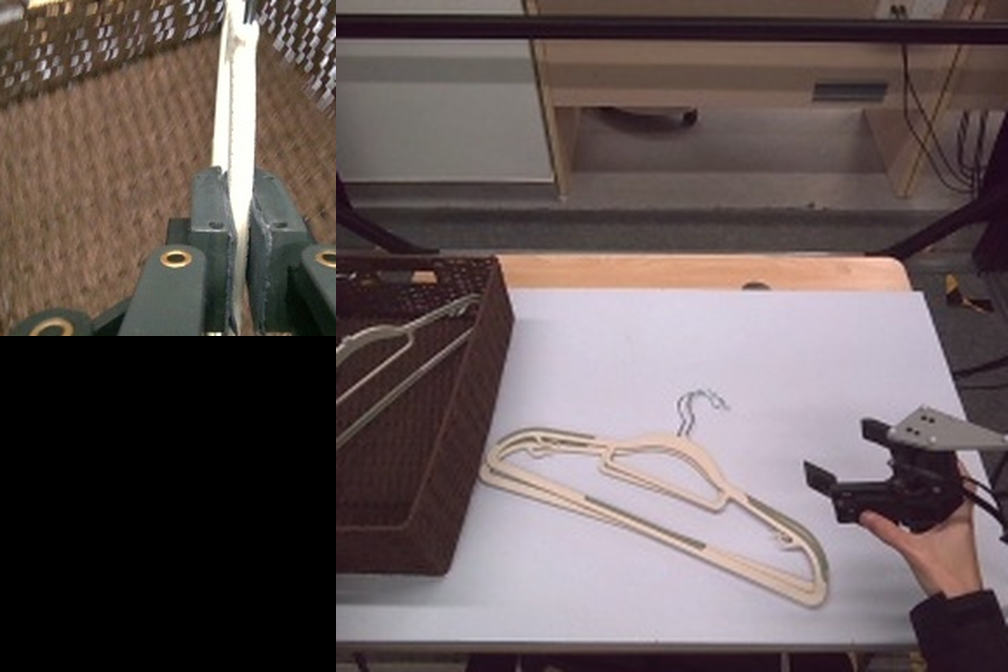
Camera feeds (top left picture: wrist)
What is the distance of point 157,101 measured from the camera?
28.9cm

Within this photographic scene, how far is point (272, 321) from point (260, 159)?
7.41 inches

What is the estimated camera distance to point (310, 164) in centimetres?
25.1

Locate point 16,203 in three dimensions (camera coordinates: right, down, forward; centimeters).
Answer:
(-9.9, 2.3, 25.4)

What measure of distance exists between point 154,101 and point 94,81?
0.174ft

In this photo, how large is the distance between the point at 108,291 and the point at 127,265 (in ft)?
0.060

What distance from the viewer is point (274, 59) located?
0.302 meters

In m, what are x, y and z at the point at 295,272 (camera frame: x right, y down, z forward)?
(0.025, 0.021, 0.073)

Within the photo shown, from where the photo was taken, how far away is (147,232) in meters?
0.235

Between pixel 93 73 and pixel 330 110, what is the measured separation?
18.4cm

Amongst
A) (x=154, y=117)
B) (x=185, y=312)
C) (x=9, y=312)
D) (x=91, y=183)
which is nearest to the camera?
(x=185, y=312)

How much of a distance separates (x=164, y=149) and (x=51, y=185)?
0.080 meters

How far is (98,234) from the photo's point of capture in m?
0.238

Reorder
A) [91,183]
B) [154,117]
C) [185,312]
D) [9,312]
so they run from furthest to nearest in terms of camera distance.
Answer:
1. [154,117]
2. [91,183]
3. [9,312]
4. [185,312]

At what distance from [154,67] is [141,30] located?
0.029 m

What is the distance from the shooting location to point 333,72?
255 millimetres

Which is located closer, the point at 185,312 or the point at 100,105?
the point at 185,312

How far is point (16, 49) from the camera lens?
0.882 feet

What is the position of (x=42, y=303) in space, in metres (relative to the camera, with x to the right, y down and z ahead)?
(-0.071, 0.078, 0.218)

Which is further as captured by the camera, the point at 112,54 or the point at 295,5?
the point at 112,54

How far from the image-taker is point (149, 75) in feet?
0.996

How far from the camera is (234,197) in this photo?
92 millimetres

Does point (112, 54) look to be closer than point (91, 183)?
No
